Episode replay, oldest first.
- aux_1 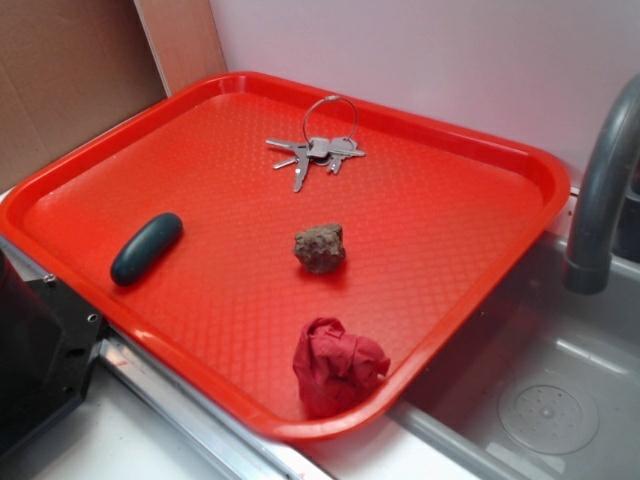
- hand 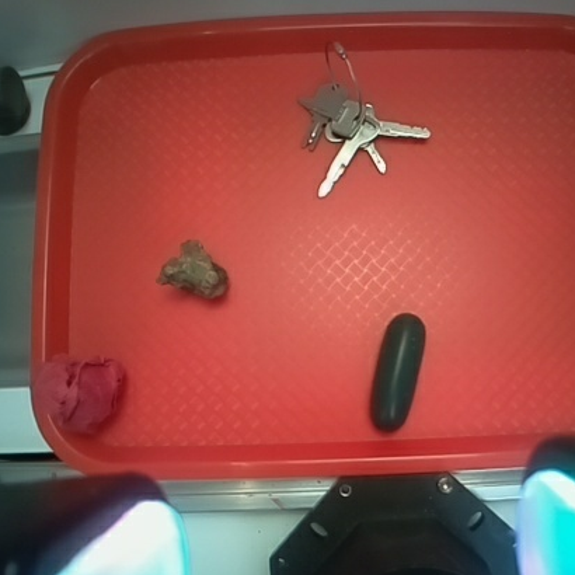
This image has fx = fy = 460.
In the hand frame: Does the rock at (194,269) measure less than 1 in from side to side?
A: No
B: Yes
A: No
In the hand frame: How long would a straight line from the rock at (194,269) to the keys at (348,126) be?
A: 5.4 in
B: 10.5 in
A: 5.4 in
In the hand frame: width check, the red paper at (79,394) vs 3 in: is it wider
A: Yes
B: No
B: No
